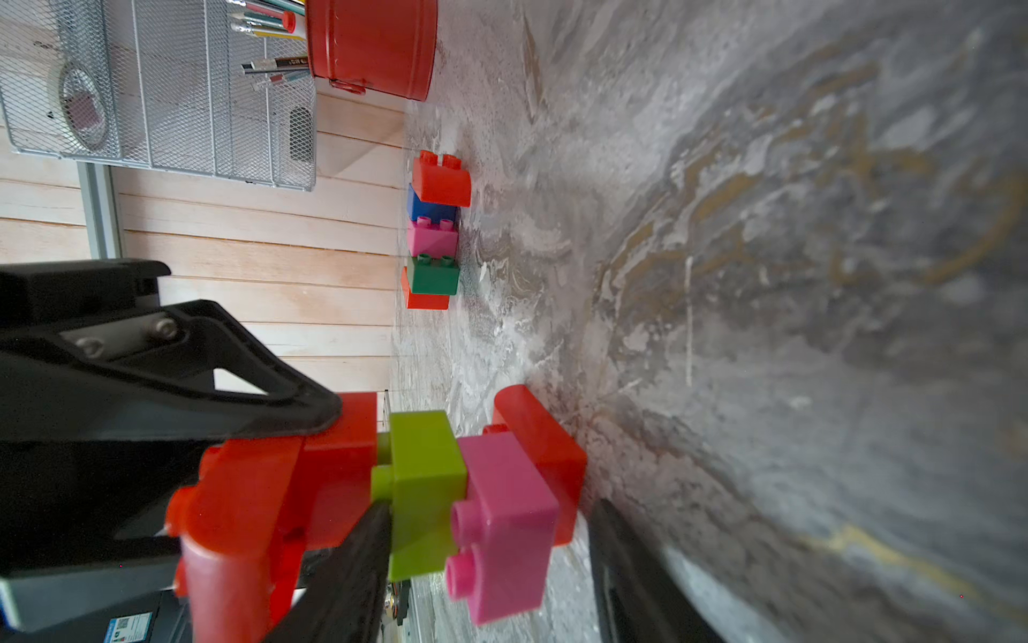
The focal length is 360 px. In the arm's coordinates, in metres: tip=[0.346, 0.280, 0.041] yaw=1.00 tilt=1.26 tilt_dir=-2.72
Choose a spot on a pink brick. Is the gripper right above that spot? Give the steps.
Pink brick: at (505, 521)
Going straight down, the gripper lands at: (496, 522)
Gap right in the image: about 0.014 m
Gap up in the image: about 0.006 m
Image right, in the arm's axes = (cos(yaw), sin(yaw)) = (cos(1.00), sin(1.00)) = (0.540, 0.841)
Image up, in the arm's axes = (-sin(yaw), cos(yaw)) = (-0.841, 0.540)
Move = gap right * image right + gap up * image up = 0.014 * (0.540, 0.841) + 0.006 * (-0.841, 0.540) = (0.003, 0.015) m
New position = tip + move = (0.346, 0.280) + (0.003, 0.015) = (0.349, 0.295) m
Distance to move = sqrt(0.003^2 + 0.015^2) = 0.015 m
Lined up (within 0.02 m)? 0.015 < 0.02, so yes
